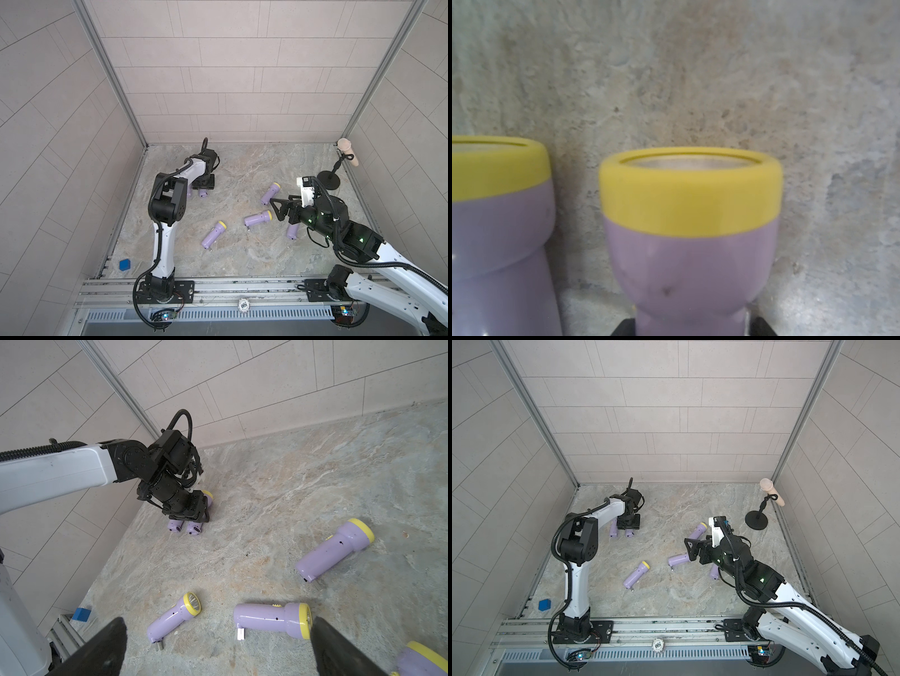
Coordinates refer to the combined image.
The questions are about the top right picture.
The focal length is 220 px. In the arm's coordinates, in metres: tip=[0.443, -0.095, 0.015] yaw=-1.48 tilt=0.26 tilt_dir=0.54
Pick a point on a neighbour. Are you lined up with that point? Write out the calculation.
Neighbour: pixel (466, 267)
Spot straight below the gripper: (694, 322)
Gap right in the picture ≈ -0.058 m
Gap up in the picture ≈ 0.042 m
Picture right, in the arm's axes = (cos(yaw), sin(yaw)) = (cos(-1.48), sin(-1.48)) = (0.091, -0.996)
Picture up, in the arm's axes = (-sin(yaw), cos(yaw)) = (0.996, 0.091)
Move = gap right * picture right + gap up * picture up = -0.058 * (0.091, -0.996) + 0.042 * (0.996, 0.091) = (0.037, 0.062) m
Target = tip + move = (0.443, -0.095) + (0.037, 0.062) = (0.480, -0.033) m
Length of the move = sqrt(0.037^2 + 0.062^2) = 0.072 m
Lined up (within 0.02 m)? 0.072 >= 0.02, so no
